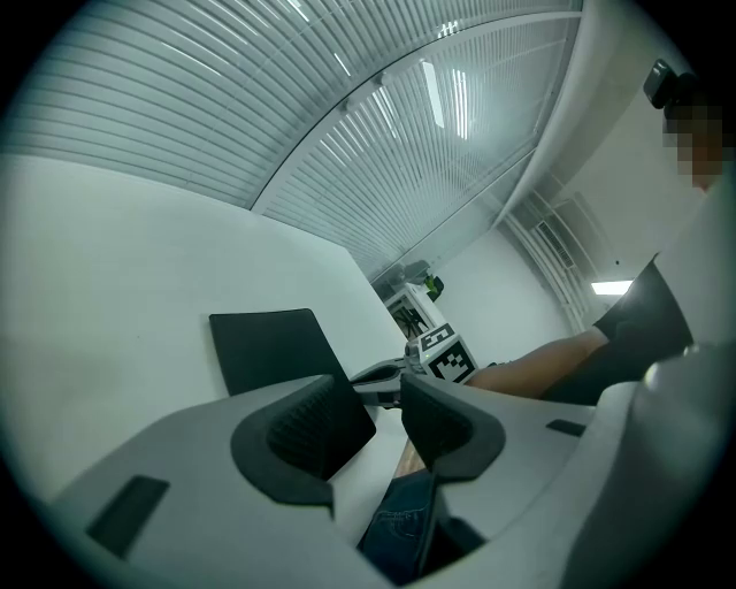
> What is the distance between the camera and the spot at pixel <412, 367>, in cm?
23.5 cm.
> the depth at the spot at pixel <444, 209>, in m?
1.214 m.
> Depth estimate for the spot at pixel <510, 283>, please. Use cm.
337.2 cm.
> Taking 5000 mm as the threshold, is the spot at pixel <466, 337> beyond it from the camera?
No.
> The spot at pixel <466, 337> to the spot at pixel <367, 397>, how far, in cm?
412.1 cm.
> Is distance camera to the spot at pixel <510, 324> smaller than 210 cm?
No.
